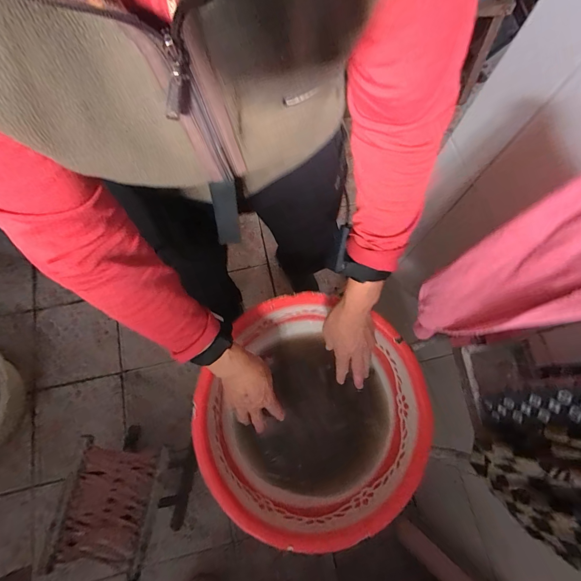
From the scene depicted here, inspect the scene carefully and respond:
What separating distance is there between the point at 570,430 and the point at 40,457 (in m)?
1.381

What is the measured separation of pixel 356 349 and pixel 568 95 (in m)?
0.404

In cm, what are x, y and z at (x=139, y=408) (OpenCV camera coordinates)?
(-52.3, 41.0, 115.0)

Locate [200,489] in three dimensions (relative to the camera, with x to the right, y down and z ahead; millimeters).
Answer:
(-319, 711, 1183)

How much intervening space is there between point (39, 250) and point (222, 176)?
0.535 ft

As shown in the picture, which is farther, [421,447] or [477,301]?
[421,447]

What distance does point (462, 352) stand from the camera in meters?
0.415

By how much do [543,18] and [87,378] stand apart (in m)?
1.430

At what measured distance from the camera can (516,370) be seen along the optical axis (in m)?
0.435

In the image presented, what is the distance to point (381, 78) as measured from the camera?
25.7 cm

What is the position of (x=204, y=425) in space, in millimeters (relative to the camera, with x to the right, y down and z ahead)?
(-137, 216, 529)

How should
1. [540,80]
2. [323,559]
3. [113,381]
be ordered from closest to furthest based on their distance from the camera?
[540,80], [323,559], [113,381]

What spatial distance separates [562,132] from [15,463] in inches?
64.45

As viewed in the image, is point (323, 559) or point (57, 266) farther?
point (323, 559)

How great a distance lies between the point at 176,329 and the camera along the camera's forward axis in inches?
14.94

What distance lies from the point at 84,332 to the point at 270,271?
0.723 meters

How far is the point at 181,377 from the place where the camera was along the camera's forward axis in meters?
1.157

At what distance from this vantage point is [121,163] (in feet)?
0.771

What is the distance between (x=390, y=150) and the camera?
32.3cm

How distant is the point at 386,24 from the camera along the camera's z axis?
8.59 inches

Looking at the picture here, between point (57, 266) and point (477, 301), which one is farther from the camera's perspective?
point (477, 301)

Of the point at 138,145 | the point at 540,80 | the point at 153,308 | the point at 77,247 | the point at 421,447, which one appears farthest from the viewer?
the point at 421,447

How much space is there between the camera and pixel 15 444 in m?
1.147
